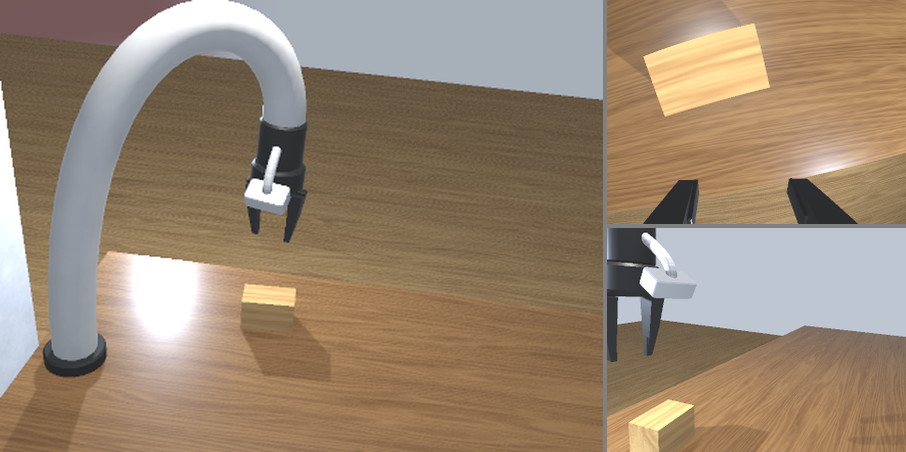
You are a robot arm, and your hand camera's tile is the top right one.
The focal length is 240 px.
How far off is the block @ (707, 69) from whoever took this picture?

The block @ (707, 69) sits about 17.4 cm away.

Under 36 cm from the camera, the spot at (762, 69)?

Yes.

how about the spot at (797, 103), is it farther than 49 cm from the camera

No.

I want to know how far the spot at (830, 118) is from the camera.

Somewhere near 26.3 cm.

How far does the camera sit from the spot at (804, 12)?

I'd say 22.5 cm.

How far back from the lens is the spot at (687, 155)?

About 24.8 cm from the camera.

